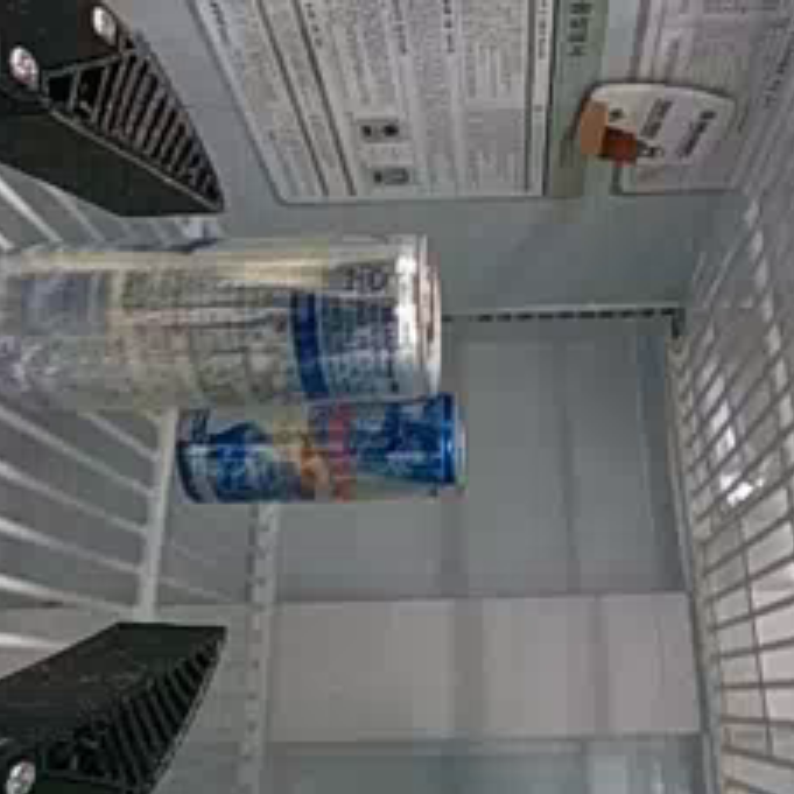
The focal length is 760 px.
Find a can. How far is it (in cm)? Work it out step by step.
Position in the image: (376, 449)
Endpoints: (176, 462), (462, 445)
Size in pixels = sqrt((462 - 176)^2 + (462 - 445)^2) = 287 px
True size ≈ 13.3 cm
Depth = focal length * true size / size in pixels = 760 * 13.3 / 287 = 35.2 cm
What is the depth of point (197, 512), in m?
0.50
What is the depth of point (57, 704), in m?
0.13
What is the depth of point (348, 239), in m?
0.23
